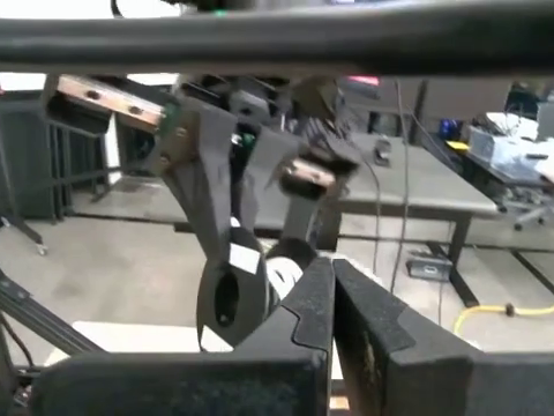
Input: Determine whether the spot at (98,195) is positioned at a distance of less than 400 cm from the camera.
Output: Yep.
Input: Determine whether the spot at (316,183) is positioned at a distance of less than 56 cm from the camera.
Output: Yep.
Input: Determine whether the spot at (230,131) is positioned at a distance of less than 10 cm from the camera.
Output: Nope.
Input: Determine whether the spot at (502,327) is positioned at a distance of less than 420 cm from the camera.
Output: Yep.
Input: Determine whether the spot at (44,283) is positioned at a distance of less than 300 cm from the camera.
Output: Yep.
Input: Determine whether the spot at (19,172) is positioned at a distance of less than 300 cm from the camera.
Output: Yep.
